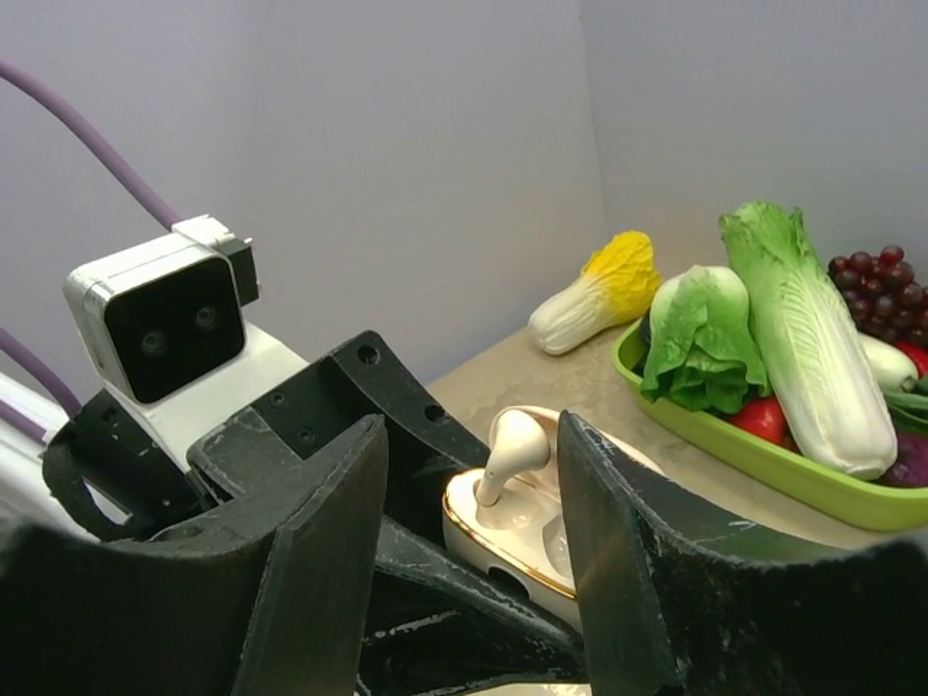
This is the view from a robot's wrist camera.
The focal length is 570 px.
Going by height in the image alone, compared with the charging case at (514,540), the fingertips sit higher.
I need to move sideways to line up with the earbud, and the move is 1.2 centimeters to the right.
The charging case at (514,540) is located 3.1 centimeters from the end effector's fingertips.
